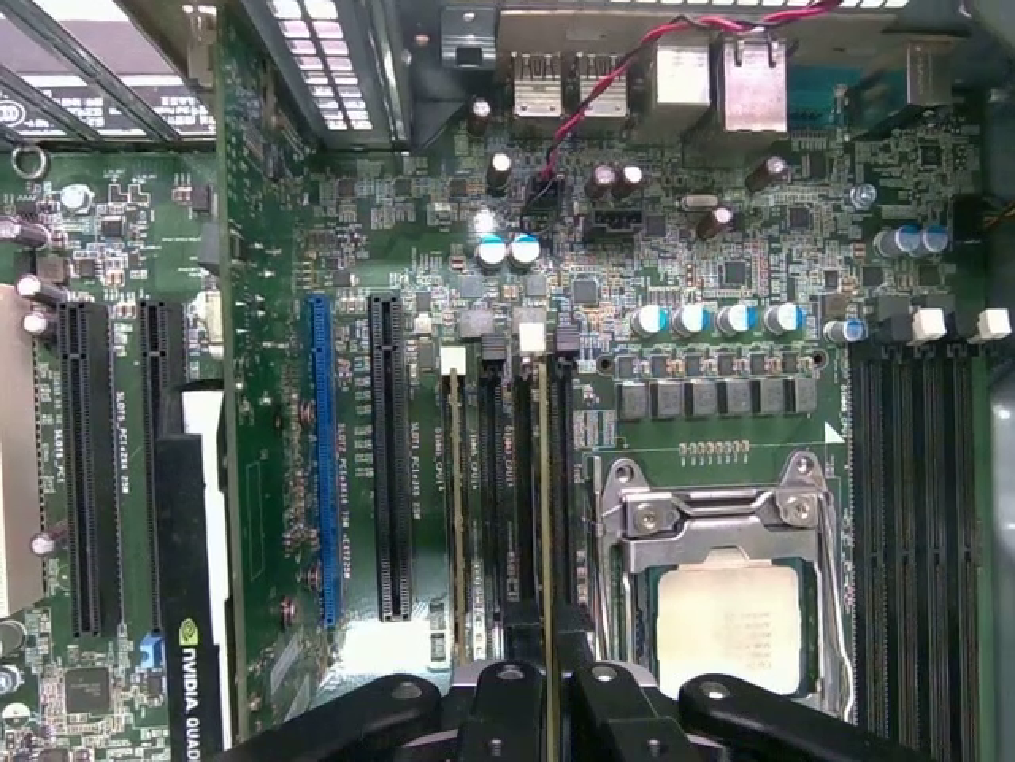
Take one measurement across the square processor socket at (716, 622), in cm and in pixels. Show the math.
Real size ≈ 4.4 cm
Opposite edges: (657, 625), (801, 619)
Size in pixels = √((801 - 657)² + (625 - 619)²) = 144 px
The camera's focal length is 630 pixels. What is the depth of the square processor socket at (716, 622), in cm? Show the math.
Depth = focal length × real size / size in pixels = 630 × 4.4 / 144 = 19.2 cm
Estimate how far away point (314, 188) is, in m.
0.178
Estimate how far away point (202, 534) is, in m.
0.109
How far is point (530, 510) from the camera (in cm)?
17.7
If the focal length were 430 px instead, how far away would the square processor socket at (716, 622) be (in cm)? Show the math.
Depth = focal length × real size / size in pixels = 430 × 4.4 / 144 = 13.1 cm
